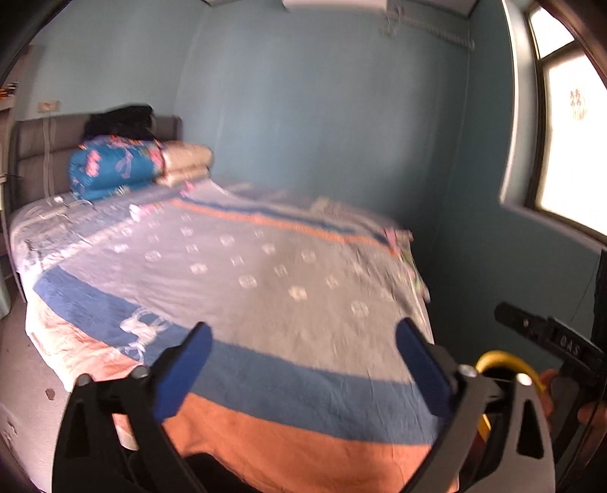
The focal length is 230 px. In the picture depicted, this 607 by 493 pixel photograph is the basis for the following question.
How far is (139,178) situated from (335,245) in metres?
1.352

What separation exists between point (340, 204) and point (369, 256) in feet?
3.381

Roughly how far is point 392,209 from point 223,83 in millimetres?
1968

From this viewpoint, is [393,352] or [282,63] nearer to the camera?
[393,352]

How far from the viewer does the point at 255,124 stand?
177.5cm

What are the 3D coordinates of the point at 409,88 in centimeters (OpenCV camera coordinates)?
(81.4, -130.6, 131.6)

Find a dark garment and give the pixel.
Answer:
(121, 121)

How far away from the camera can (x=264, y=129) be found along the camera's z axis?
1770 mm

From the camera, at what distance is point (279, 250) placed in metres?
0.758

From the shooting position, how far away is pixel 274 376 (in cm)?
34.1

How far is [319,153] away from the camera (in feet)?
5.666

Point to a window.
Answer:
(569, 133)

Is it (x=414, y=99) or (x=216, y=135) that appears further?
(x=216, y=135)

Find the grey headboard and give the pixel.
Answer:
(34, 152)

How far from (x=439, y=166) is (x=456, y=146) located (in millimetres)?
231

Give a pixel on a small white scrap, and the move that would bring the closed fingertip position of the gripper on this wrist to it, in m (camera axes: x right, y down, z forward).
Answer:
(135, 211), offset (-0.724, -0.236, 0.667)

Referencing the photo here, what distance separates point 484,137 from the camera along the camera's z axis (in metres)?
0.945

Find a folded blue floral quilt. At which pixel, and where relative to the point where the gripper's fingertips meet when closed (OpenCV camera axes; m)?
(114, 167), offset (-1.100, -0.560, 0.812)

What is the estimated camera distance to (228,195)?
115.9 centimetres

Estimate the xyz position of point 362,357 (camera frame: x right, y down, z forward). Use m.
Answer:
(0.112, 0.192, 0.409)

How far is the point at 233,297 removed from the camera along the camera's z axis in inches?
20.58

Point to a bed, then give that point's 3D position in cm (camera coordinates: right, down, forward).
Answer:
(266,429), at (-5.0, 22.7, 24.5)

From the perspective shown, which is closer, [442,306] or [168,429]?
[168,429]
